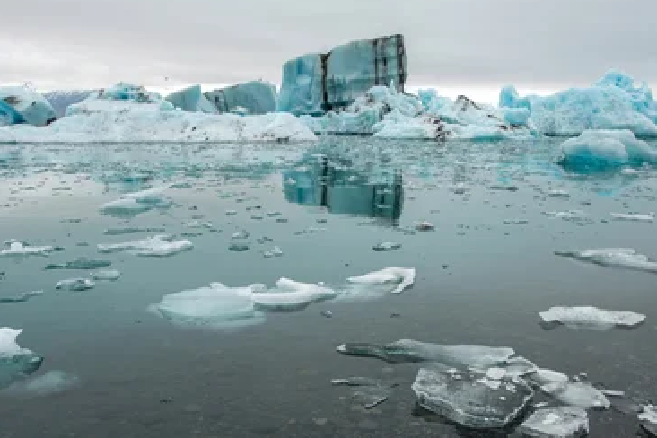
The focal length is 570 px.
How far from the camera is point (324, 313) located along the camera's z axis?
3925 mm

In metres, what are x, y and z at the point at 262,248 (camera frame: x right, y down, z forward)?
(-0.68, 0.31, 5.89)

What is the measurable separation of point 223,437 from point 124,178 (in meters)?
11.9

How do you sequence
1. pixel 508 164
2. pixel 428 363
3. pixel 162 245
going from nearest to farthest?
1. pixel 428 363
2. pixel 162 245
3. pixel 508 164

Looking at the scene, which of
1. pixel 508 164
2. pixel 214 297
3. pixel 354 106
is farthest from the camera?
pixel 354 106

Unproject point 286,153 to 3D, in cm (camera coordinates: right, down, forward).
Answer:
(-172, -260, 2342)

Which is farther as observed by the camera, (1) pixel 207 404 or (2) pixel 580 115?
(2) pixel 580 115

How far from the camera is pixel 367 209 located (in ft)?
28.7

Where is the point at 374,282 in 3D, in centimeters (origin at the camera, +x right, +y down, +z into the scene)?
(37, 52, 456)

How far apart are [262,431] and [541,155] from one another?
22016 mm

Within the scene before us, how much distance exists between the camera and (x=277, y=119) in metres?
34.6

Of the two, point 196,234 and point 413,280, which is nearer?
point 413,280

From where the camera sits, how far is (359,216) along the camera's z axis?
8.11m

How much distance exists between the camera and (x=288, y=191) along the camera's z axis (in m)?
11.1

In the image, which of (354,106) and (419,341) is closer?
(419,341)

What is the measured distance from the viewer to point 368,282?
4.56 metres

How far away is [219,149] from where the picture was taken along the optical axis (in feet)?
87.9

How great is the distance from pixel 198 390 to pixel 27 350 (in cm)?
114

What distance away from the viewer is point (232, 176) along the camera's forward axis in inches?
552

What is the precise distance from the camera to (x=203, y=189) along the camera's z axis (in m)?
11.2

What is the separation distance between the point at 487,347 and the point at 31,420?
239 cm

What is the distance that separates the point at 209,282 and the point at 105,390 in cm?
191

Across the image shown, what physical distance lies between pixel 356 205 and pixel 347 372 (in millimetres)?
6262
